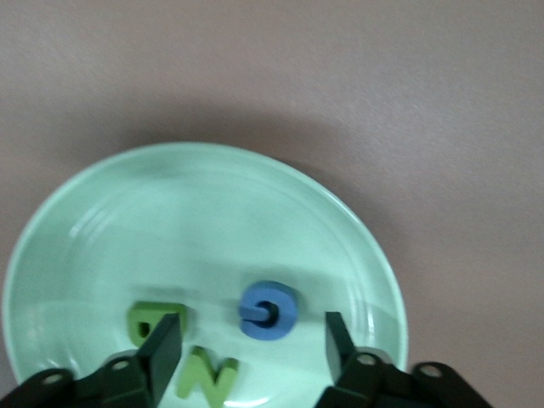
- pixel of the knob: Not in frame
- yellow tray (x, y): Not in the image
